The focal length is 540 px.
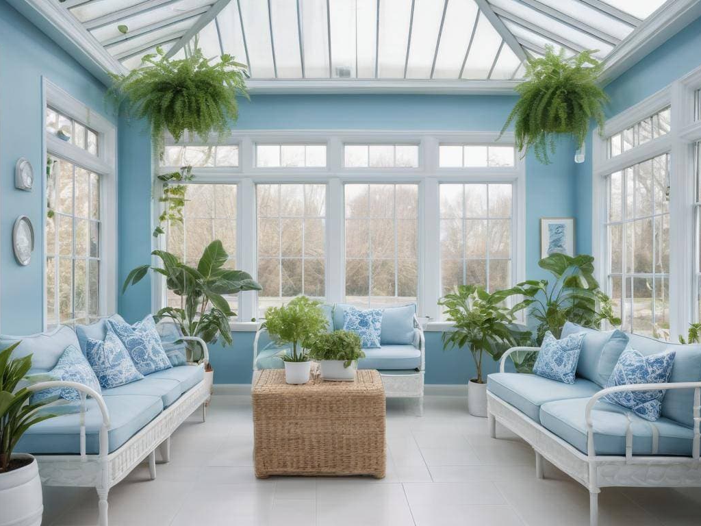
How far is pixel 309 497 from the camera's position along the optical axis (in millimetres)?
3196

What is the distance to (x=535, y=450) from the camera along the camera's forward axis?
3486mm

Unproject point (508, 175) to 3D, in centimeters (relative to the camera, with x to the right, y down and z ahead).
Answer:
(167, -92, 570)

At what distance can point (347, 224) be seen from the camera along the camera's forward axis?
5.83 meters

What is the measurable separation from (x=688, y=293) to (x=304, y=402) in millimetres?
2843

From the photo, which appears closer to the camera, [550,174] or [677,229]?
[677,229]

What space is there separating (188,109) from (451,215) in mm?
2878

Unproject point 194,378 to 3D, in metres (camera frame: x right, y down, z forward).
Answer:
(-1.24, 0.92, 4.34)

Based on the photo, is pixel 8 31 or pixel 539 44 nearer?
pixel 8 31

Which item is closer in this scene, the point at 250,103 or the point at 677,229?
the point at 677,229

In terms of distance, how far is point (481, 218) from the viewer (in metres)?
5.79

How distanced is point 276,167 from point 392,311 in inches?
76.5

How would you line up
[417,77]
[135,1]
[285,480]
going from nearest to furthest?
[285,480] < [135,1] < [417,77]

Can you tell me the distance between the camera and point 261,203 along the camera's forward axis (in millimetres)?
5825

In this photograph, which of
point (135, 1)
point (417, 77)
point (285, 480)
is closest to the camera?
point (285, 480)

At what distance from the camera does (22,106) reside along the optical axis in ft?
12.5

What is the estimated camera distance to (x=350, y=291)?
19.1 ft

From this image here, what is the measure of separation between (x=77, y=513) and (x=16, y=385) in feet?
3.04

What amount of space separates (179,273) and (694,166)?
434cm

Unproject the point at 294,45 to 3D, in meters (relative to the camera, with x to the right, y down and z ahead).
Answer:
(-0.54, -2.10, 5.25)

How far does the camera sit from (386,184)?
19.1 feet

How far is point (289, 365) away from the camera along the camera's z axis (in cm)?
358

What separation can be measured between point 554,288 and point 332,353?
2.97 metres
